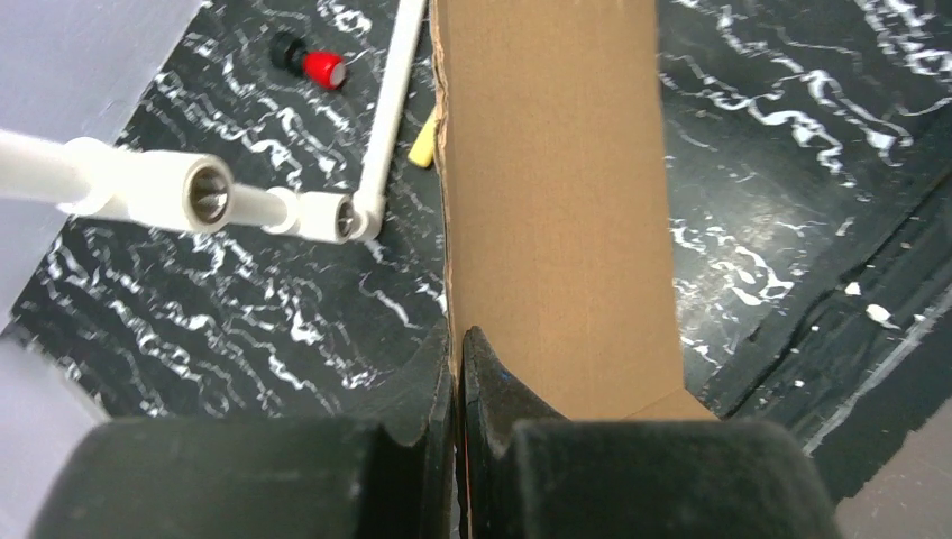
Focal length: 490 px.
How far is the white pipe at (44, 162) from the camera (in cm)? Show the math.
True size ≈ 2.4 cm
Opposite edges: (39, 201), (48, 141)
Size in the image = √((48 - 39)² + (201 - 141)²) = 61 px
Depth = focal length · true size / size in the image = 490 · 2.4 / 61 = 19.3 cm
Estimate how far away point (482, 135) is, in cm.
17.6
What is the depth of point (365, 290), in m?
0.53
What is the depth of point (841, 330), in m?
0.44
